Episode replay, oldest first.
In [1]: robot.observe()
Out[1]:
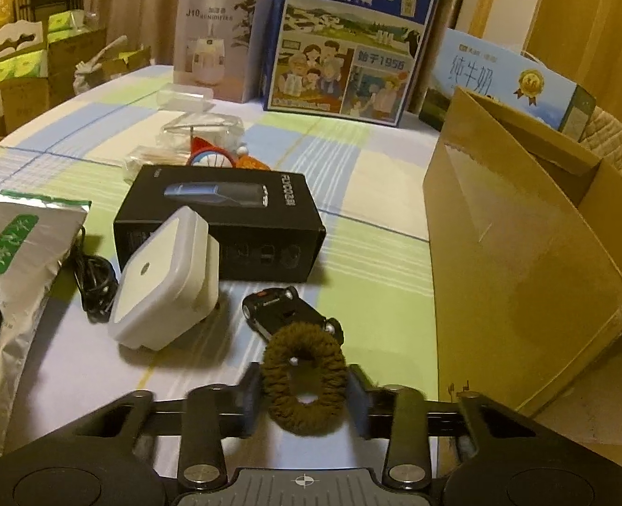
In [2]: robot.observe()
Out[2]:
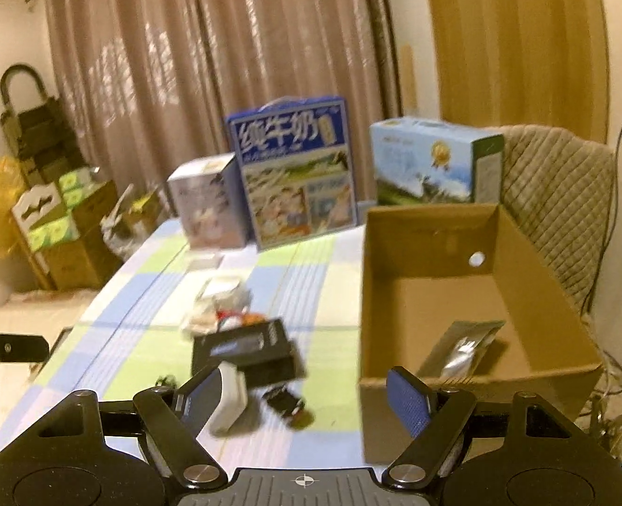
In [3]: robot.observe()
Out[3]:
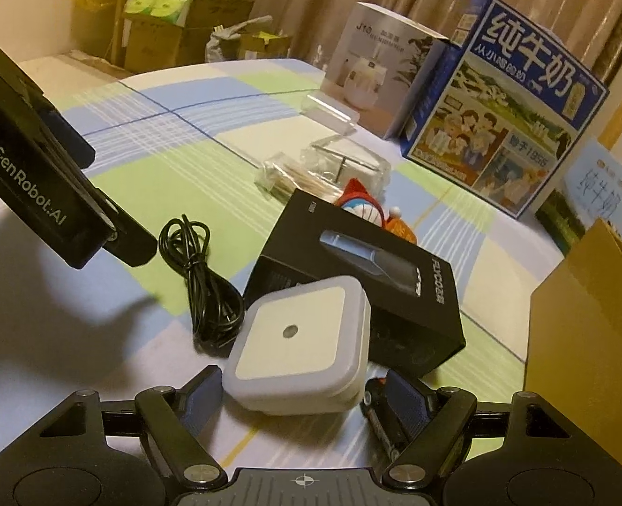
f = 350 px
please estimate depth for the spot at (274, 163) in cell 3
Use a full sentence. Relative to the camera, the spot at (274, 163) in cell 3 sits at a depth of 29 cm.
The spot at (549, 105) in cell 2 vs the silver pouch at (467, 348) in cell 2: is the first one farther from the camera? Yes.
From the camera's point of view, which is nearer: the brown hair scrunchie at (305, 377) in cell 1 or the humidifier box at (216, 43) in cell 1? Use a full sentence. Weighing the brown hair scrunchie at (305, 377) in cell 1 against the humidifier box at (216, 43) in cell 1 for camera distance, the nearer is the brown hair scrunchie.
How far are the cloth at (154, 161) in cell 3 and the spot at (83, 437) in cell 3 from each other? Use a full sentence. Taking depth into account, the cloth at (154, 161) in cell 3 and the spot at (83, 437) in cell 3 are 26 cm apart.
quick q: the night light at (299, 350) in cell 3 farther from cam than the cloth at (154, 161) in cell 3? No.
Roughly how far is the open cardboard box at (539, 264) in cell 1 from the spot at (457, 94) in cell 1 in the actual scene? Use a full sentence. The Euclidean distance from the open cardboard box at (539, 264) in cell 1 to the spot at (457, 94) in cell 1 measures 25 cm.
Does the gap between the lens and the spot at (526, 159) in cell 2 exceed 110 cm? No.
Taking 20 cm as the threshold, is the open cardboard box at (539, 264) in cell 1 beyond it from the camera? No.
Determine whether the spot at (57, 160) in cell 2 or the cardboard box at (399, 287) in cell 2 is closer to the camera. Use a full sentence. Between the spot at (57, 160) in cell 2 and the cardboard box at (399, 287) in cell 2, the one more in the foreground is the cardboard box at (399, 287) in cell 2.
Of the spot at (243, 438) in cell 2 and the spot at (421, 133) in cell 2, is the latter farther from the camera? Yes.
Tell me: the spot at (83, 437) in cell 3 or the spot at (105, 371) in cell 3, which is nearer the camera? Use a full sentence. The nearer to the camera, of the spot at (83, 437) in cell 3 and the spot at (105, 371) in cell 3, is the spot at (83, 437) in cell 3.
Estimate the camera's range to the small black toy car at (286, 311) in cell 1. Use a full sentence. The small black toy car at (286, 311) in cell 1 is at a depth of 18 cm.
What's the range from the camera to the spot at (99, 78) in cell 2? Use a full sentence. The camera is separated from the spot at (99, 78) in cell 2 by 151 cm.
